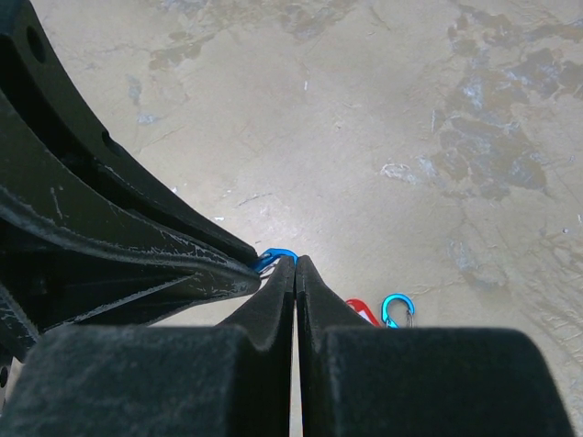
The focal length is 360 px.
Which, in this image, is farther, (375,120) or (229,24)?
(229,24)

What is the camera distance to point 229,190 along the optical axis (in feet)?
1.026

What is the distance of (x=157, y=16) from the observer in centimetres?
39.2

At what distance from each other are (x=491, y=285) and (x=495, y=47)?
19.4cm

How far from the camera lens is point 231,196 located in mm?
311

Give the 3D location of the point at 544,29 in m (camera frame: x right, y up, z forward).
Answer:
(0.204, 0.152, 0.285)

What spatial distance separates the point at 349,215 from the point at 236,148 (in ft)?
0.390

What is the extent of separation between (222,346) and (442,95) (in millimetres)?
308

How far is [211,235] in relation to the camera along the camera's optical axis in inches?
5.34

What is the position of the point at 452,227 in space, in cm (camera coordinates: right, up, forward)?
(11.8, -0.6, 26.1)

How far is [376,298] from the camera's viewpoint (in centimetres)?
26.0

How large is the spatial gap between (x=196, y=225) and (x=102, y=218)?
0.041 metres

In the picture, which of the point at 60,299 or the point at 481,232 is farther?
the point at 481,232

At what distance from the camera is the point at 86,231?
0.276ft

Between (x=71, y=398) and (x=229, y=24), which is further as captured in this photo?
(x=229, y=24)

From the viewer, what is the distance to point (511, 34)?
290 millimetres

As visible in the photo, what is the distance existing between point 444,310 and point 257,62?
0.271m

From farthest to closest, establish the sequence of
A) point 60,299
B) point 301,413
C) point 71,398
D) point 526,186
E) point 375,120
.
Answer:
point 375,120 → point 526,186 → point 60,299 → point 301,413 → point 71,398

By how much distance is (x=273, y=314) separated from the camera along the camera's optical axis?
8.5 cm

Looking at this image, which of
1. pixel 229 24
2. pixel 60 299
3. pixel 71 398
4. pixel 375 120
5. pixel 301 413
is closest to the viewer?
pixel 71 398

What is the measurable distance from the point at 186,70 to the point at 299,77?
0.119m

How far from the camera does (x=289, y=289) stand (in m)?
0.104

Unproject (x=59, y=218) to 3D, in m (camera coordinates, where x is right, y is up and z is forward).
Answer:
(-0.049, 0.000, 0.077)
